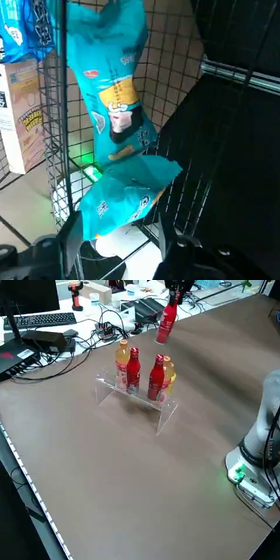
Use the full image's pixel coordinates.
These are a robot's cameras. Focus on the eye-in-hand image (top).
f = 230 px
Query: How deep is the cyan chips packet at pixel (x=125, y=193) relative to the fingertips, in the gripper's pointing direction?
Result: 0.8 cm
